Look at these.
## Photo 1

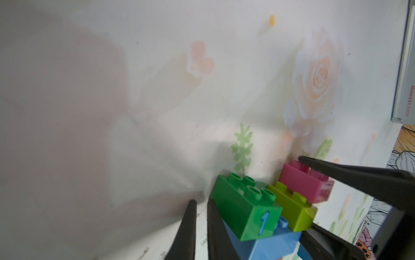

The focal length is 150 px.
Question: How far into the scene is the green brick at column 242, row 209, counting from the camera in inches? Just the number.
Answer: 3.3

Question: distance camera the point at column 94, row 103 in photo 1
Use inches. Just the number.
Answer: 2.4

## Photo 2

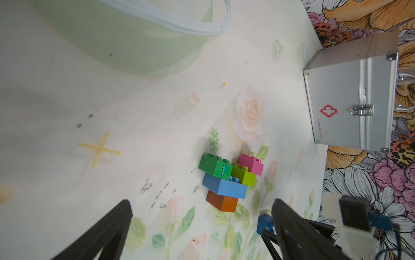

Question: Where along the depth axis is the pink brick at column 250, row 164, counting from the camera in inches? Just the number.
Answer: 9.4

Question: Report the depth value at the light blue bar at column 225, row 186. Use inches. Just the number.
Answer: 7.7

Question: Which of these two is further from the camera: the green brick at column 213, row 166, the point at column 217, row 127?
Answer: point at column 217, row 127

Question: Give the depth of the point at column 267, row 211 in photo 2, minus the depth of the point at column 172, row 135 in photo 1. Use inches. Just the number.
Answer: 10.0

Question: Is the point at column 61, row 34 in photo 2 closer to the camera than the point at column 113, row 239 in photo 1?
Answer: No

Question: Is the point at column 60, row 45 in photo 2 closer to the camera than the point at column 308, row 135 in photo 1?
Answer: Yes

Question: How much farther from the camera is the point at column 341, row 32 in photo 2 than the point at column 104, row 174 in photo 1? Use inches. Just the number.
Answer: 15.6

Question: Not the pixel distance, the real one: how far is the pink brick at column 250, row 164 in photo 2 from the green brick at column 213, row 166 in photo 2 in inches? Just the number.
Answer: 3.2

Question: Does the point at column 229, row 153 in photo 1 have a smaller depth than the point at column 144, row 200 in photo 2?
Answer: Yes

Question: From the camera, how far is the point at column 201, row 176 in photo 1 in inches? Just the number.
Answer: 3.8

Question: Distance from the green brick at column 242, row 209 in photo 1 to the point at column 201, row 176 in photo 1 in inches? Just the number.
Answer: 1.2

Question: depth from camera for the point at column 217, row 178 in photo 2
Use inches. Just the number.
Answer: 7.7

